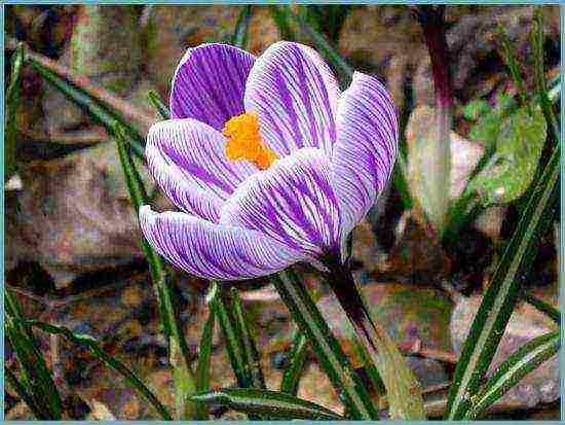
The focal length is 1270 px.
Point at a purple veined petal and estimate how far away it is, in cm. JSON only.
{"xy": [214, 246], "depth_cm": 24.3}
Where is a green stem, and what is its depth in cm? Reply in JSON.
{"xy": [379, 348], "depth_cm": 26.9}
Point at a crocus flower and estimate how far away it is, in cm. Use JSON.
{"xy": [265, 161], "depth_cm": 26.6}
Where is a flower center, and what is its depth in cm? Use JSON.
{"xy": [248, 141], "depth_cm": 26.0}
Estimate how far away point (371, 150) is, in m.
0.248
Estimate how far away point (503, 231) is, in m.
0.389
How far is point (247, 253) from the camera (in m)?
0.245
